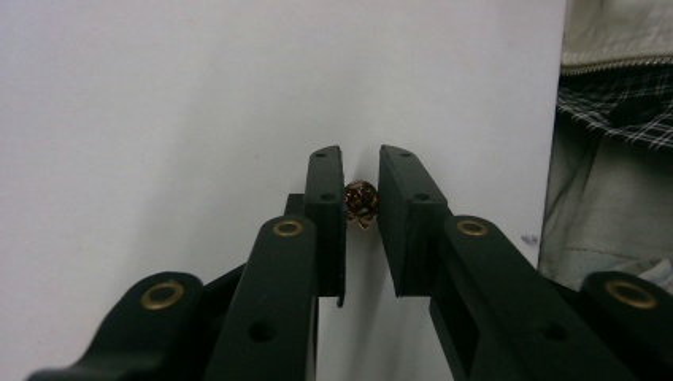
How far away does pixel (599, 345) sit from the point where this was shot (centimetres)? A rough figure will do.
5 centimetres.
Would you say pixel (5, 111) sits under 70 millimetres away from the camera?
No.
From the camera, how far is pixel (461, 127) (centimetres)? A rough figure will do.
13 centimetres.
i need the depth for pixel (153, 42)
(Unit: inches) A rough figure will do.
6 inches.
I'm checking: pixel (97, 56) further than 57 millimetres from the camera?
Yes.
